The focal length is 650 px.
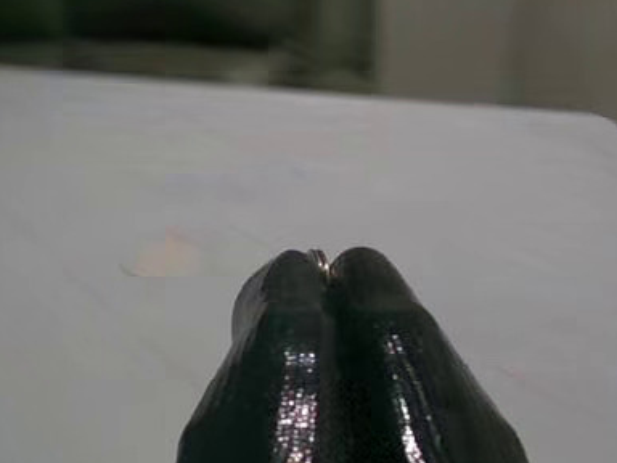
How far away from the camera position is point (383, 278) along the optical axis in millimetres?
85

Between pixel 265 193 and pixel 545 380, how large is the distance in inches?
9.54

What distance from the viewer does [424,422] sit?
6.2 cm

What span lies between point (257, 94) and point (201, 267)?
21.55 inches

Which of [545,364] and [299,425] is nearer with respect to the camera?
[299,425]

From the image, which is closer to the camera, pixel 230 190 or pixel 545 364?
pixel 545 364

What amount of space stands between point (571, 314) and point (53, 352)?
0.271 metres

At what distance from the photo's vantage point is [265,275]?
91 mm

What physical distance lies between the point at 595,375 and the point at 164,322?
21.2 centimetres

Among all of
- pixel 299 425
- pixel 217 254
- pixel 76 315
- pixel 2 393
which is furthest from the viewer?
pixel 217 254

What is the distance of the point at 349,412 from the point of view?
6.6cm

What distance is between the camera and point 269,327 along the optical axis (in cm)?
7.0

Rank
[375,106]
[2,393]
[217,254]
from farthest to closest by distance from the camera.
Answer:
[375,106], [217,254], [2,393]

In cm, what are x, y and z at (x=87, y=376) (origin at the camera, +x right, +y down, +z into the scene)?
(-10.1, 6.6, 29.2)

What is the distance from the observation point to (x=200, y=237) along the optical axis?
41.6 cm

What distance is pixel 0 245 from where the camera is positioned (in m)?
0.390

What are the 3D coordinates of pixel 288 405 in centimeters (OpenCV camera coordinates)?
(-0.2, 1.7, 6.2)

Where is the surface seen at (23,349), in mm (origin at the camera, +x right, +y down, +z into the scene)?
(-137, 57, 306)

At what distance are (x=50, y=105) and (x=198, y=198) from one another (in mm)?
454

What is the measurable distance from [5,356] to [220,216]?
0.179 meters

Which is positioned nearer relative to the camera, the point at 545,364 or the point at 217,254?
the point at 545,364

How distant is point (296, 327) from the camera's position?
70 mm

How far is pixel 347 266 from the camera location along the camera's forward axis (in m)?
0.091
